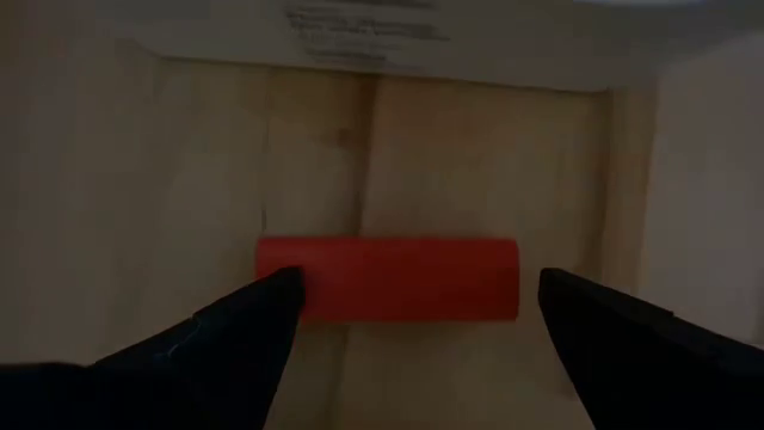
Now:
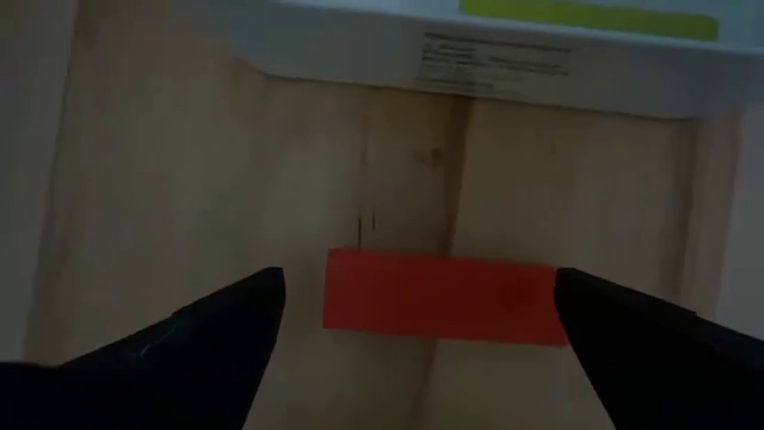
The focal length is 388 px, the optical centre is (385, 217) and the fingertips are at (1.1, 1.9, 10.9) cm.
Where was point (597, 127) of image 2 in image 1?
[513, 102]
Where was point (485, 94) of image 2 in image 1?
[385, 70]
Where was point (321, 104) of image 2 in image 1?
[218, 85]
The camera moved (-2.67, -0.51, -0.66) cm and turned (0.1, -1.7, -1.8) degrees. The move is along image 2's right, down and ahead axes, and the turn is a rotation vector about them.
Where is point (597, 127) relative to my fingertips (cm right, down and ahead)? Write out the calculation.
Same point in image 1: (513, 102)
Lens distortion: small
Without the rotation = (513, 102) rotated by (-0.1, 1.7, 1.8) degrees = (529, 106)
Shift in x = 529 − 597 = -68 px
Pixels from centre = 529 − 385 = 144 px
Depth = (focal length × move right − pixels from centre × move ahead) ÷ shift = (388 × (-2.67) − 144 × (-0.66)) ÷ (-68) = (-1035.96 − (-95.04)) ÷ (-68) = -940.92 ÷ (-68) = 13.8 cm
Right of the camera = (x − centre x) × depth ÷ focal length = (597 − 385) × 13.8 ÷ 388 = 7.5 cm
Down from the camera = (y − centre y) × depth ÷ focal length = (127 − 217) × 13.8 ÷ 388 = -3.2 cm
Offset = (right, down, depth) − fingertips = (7.5, -3.2, 13.8) − (1.1, 1.9, 10.9) = (6.4, -5.1, 2.9) cm
Between the fingers? no
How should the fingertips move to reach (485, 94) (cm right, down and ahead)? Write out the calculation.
Same point in image 1: (385, 70)
Lens distortion: small
Without the rotation = (385, 70) rotated by (-0.1, 1.7, 1.8) degrees = (401, 71)
Shift in x = 401 − 485 = -84 px
Pixels from centre = 401 − 385 = 16 px
Depth = (focal length × move right − pixels from centre × move ahead) ÷ shift = (388 × (-2.67) − 16 × (-0.66)) ÷ (-84) = (-1035.96 − (-10.56)) ÷ (-84) = -1025.4 ÷ (-84) = 12.2 cm
Right of the camera = (x − centre x) × depth ÷ focal length = (485 − 385) × 12.2 ÷ 388 = 3.1 cm
Down from the camera = (y − centre y) × depth ÷ focal length = (94 − 217) × 12.2 ÷ 388 = -3.9 cm
Offset = (right, down, depth) − fingertips = (3.1, -3.9, 12.2) − (1.1, 1.9, 10.9) = (2.0, -5.8, 1.3) cm
Between the fingers? no
